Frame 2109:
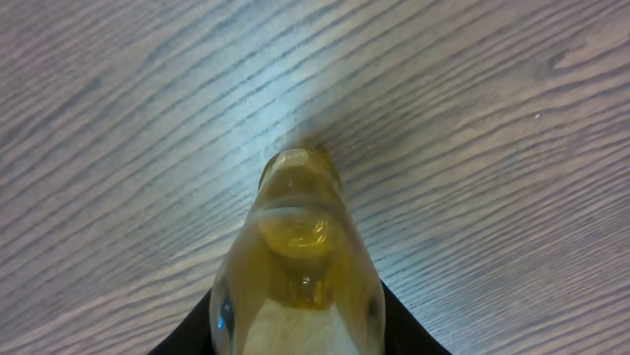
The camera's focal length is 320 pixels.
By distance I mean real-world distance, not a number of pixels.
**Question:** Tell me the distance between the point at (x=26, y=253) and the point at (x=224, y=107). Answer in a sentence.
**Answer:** The point at (x=26, y=253) and the point at (x=224, y=107) are 0.169 m apart.

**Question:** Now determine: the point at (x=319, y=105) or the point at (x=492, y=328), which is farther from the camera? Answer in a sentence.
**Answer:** Of the two, the point at (x=319, y=105) and the point at (x=492, y=328), the farther is the point at (x=492, y=328).

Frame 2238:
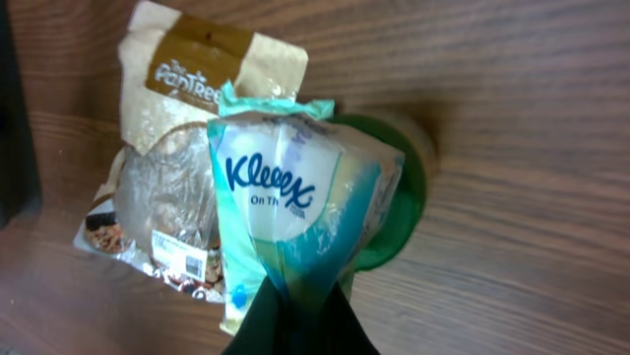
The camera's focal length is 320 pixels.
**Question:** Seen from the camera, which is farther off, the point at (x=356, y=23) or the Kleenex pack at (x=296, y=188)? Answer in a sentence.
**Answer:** Out of the point at (x=356, y=23) and the Kleenex pack at (x=296, y=188), the one further from the camera is the point at (x=356, y=23).

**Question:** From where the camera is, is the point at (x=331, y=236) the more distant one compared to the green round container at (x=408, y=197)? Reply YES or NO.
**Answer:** NO

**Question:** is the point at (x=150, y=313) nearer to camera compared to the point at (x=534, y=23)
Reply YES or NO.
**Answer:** NO

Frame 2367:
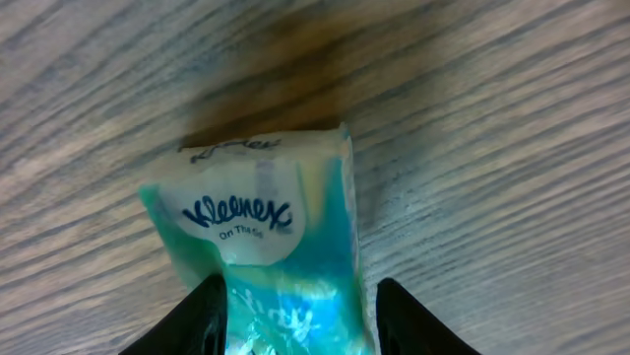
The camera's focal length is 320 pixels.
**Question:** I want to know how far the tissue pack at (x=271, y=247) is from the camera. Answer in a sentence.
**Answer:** The distance between the lens and the tissue pack at (x=271, y=247) is 0.078 m.

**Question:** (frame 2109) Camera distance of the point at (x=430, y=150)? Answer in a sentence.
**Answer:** Measured from the camera, the point at (x=430, y=150) is 0.199 m away.

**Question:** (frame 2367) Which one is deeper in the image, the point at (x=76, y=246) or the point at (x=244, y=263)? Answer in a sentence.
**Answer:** In terms of distance to the camera, between the point at (x=244, y=263) and the point at (x=76, y=246) the larger belongs to the point at (x=76, y=246).

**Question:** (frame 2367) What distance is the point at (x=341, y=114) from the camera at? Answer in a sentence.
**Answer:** Seen from the camera, the point at (x=341, y=114) lies at a depth of 0.093 m.

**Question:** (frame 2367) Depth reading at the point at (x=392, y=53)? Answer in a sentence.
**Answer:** The camera is separated from the point at (x=392, y=53) by 0.086 m.

